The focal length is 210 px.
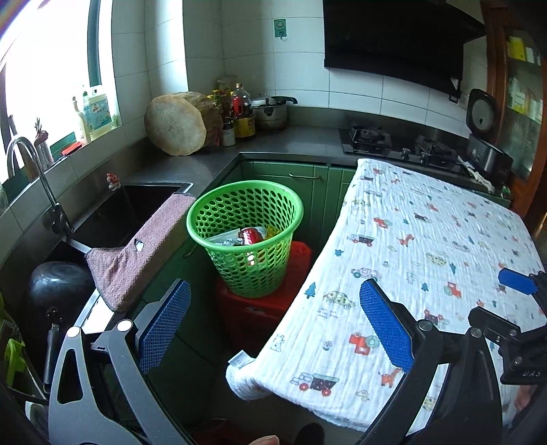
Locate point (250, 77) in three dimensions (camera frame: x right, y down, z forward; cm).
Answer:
(-16.0, -89.3, 109.4)

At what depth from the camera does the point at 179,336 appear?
516 millimetres

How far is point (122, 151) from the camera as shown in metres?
0.741

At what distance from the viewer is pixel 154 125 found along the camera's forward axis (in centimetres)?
81.3

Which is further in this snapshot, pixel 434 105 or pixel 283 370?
pixel 434 105

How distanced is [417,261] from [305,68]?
1.182 metres

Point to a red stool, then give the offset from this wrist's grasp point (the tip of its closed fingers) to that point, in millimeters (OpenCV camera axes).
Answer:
[259, 308], offset (-45, 212, 431)

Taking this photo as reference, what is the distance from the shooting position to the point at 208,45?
81.8 cm

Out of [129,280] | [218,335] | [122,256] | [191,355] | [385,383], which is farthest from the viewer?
[218,335]

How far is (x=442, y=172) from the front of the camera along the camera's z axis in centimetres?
72.9

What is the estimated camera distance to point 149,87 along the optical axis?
31.69 inches

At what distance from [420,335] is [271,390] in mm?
235

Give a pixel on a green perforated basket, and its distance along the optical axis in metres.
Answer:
(246, 236), 0.510 metres

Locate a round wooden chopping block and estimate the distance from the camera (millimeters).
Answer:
[176, 124], 782 millimeters

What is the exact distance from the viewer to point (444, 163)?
32.16 inches

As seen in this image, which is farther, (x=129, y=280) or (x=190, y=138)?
(x=190, y=138)

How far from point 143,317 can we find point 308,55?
1.352 metres

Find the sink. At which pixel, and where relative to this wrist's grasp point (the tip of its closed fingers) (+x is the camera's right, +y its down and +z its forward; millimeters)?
(136, 205), offset (-578, -100, 609)

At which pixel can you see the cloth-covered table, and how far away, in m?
(427, 246), 0.373 m

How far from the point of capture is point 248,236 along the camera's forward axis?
51.0cm

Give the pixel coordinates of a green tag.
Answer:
[280, 27]

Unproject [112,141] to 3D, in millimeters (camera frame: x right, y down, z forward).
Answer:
(-731, -353, 683)

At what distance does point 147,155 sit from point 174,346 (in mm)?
882
